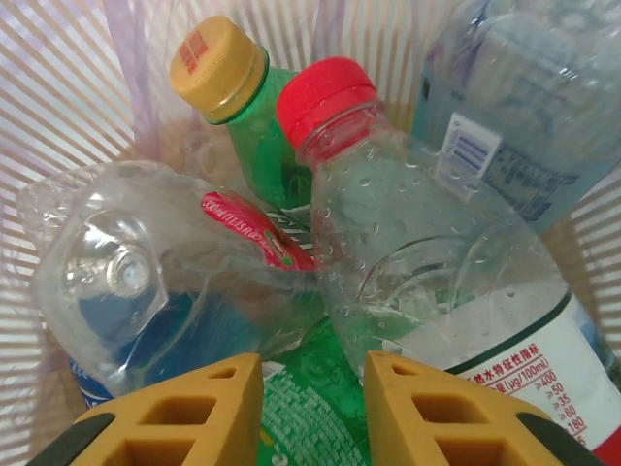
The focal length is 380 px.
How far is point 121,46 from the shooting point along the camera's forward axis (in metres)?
0.137

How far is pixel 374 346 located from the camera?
0.099 metres

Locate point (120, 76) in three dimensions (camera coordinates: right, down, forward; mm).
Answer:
(-74, -60, 146)

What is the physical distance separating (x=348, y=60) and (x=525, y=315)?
88mm

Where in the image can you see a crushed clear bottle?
[137, 282]

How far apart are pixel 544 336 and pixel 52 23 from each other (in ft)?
0.559

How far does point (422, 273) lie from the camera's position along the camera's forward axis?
0.314 feet

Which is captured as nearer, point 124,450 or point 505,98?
point 124,450

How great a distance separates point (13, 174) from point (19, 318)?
58mm

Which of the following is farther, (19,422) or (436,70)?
(19,422)

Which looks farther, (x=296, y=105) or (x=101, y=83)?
(x=101, y=83)

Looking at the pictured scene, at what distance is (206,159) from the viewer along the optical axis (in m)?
0.180

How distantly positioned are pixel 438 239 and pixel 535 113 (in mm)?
55

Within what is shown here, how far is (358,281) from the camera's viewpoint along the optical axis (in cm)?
10.3

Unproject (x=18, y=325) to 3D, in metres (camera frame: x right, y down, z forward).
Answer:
(-0.116, 0.037, 0.150)

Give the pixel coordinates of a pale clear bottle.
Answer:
(529, 116)

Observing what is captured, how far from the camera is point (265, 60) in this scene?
0.426 ft

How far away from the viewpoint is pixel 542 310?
8.6 cm

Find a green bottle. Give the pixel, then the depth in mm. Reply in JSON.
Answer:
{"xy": [254, 136], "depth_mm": 143}

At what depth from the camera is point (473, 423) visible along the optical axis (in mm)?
62

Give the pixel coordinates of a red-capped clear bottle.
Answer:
[427,292]
